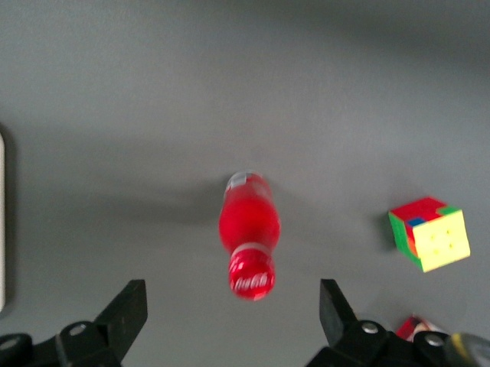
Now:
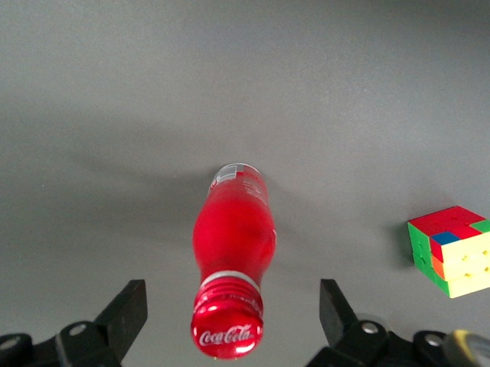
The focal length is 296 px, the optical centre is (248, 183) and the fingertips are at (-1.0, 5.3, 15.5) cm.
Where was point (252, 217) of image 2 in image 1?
[261, 210]
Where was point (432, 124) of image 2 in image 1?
[402, 130]
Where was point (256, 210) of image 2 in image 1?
[264, 206]
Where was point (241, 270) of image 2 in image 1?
[258, 242]
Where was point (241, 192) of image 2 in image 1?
[252, 193]
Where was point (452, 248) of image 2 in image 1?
[421, 230]
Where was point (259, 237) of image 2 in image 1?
[268, 224]
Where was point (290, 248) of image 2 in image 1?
[291, 240]
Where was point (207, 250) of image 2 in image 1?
[232, 234]
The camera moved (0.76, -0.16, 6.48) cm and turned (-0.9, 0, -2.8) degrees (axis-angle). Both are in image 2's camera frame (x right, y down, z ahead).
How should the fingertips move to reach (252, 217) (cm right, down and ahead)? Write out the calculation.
Match in image 1: (261, 210)
Lens distortion: small
Corrected for the turn = (261, 210) rotated by (0.9, 0, 2.8) degrees = (260, 206)
Shift in y = 206 − 217 = -11 px
Pixels from centre = 206 − 183 = 23 px
Depth = (focal length × move down − pixels from centre × move ahead) / shift = (296 × (-0.16) − 23 × 6.48) / (-11) = (-47.36 − 149.04) / (-11) = -196.4 / (-11) = 17.9 cm
Right of the camera = (x − centre x) × depth / focal length = (252 − 248) × 17.9 / 296 = 0.2 cm
Down from the camera = (y − centre y) × depth / focal length = (217 − 183) × 17.9 / 296 = 2.1 cm
Offset = (right, down, depth) − fingertips = (0.2, 2.1, 17.9) − (-1.0, 5.3, 15.5) = (1.2, -3.2, 2.4) cm
Is that point where the fingertips would close? no
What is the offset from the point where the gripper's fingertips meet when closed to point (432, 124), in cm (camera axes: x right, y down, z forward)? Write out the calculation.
Match in image 1: (402, 130)
Lens distortion: small
Corrected for the turn = (402, 130) rotated by (0.9, 0, 2.8) degrees = (405, 133)
Shift in x = 405 − 432 = -27 px
Pixels from centre = 405 − 248 = 157 px
Depth = (focal length × move right − pixels from centre × move ahead) / shift = (296 × 0.76 − 157 × 6.48) / (-27) = (224.96 − 1017.36) / (-27) = -792.4 / (-27) = 29.3 cm
Right of the camera ≈ 18.4 cm
Down from the camera ≈ -6.0 cm
Offset = (right, down, depth) − fingertips = (18.4, -6.0, 29.3) − (-1.0, 5.3, 15.5) = (19.4, -11.3, 13.8) cm
Is that point where the fingertips would close? no
